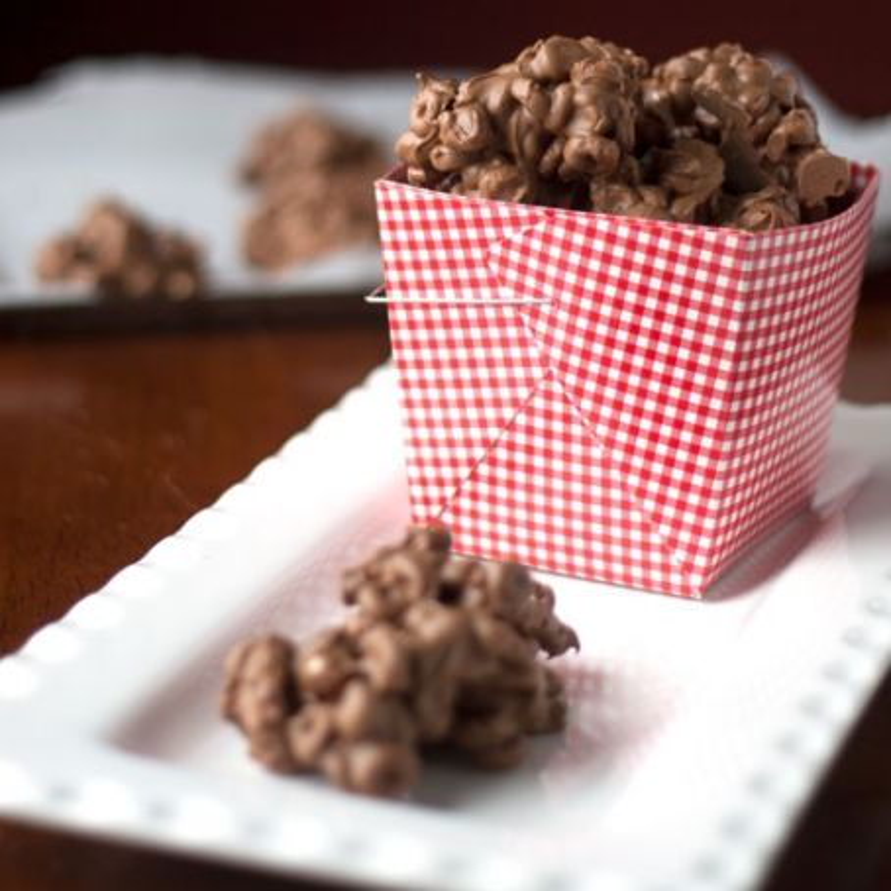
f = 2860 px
[INFO] the red gingham box at (613, 379) physical width (cm): 8.7
[INFO] the pile of chocolate clusters at (628, 136) long side (cm): 10.3
[INFO] distance the pile of chocolate clusters at (628, 136) to the red gingham box at (613, 379) (cm): 5.8
